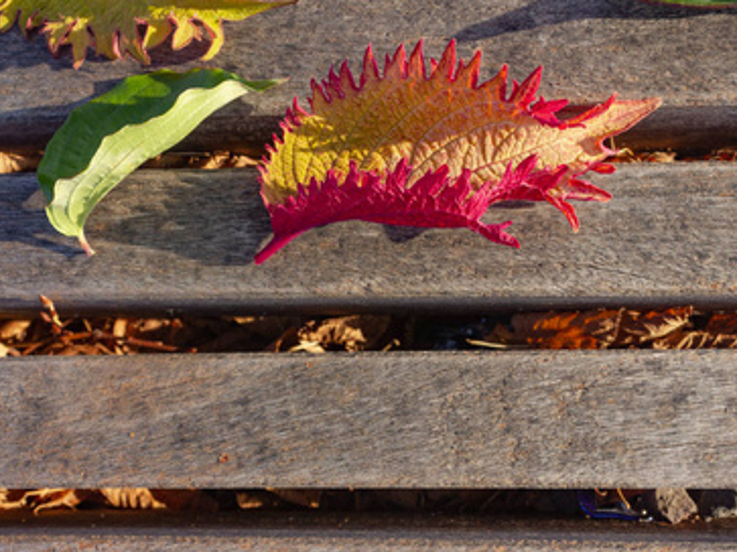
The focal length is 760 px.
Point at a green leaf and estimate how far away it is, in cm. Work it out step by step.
Location: (126, 136)
Opposite edges: (45, 195), (220, 70)
Span in pixels = sqrt((220 - 45)**2 + (195 - 70)**2) = 215 px
True span ~ 6.5 cm
Depth = focal length * true span / span in pixels = 760 * 6.5 / 215 = 23.0 cm
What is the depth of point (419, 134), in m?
0.23
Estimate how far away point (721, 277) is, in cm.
24.3
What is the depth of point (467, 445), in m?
0.24
